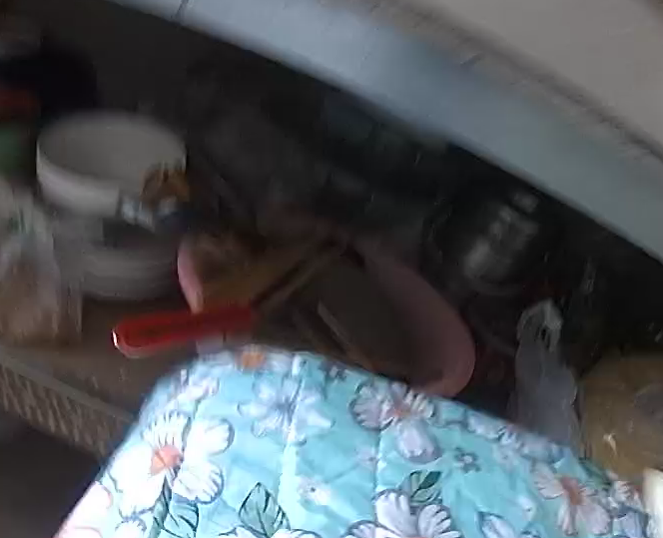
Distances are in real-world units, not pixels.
As the crow flies, pixel (13, 364) to pixel (328, 90) is 427 millimeters.
Seen from the camera, pixel (141, 383) lies at a depth of 479 millimeters.
Of pixel (328, 90) and pixel (236, 357), the one sitting further away is pixel (328, 90).
